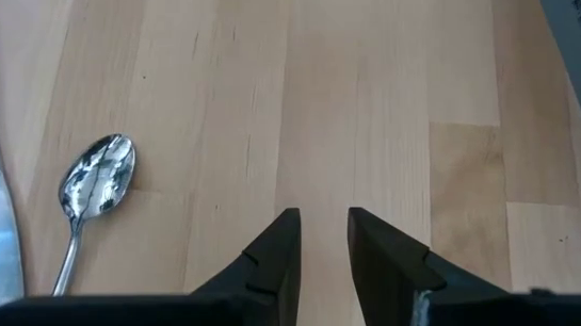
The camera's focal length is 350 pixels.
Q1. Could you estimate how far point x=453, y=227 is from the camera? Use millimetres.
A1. 203 millimetres from the camera.

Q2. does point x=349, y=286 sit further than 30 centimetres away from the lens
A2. no

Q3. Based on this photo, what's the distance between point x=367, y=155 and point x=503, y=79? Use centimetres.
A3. That's roughly 10.9 centimetres.

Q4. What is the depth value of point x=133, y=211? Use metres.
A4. Depth: 0.198 metres.

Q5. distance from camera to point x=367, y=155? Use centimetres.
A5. Depth: 21.2 centimetres.

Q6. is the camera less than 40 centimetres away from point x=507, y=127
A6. yes

